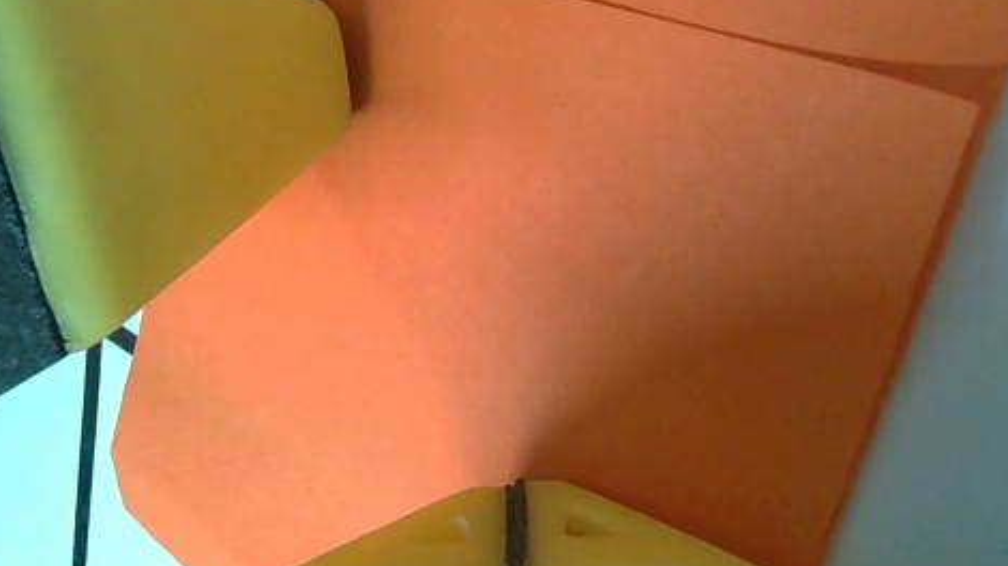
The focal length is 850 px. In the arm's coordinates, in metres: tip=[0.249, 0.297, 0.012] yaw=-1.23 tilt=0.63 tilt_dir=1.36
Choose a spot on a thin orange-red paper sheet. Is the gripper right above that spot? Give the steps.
Thin orange-red paper sheet: at (612, 245)
Where the gripper would land: (532, 521)
Error right in the image ~ 0.010 m
Error up in the image ~ 0.032 m
Image right, in the arm's axes = (cos(yaw), sin(yaw)) = (cos(-1.23), sin(-1.23)) = (0.334, -0.942)
Image up, in the arm's axes = (-sin(yaw), cos(yaw)) = (0.942, 0.334)
Move = error right * image right + error up * image up = 0.010 * (0.334, -0.942) + 0.032 * (0.942, 0.334) = (0.033, 0.001) m
New position = tip + move = (0.249, 0.297) + (0.033, 0.001) = (0.282, 0.298) m
Length of the move = sqrt(0.033**2 + 0.001**2) = 0.033 m
Lined up (within 0.02 m)? 0.033 >= 0.02, so no
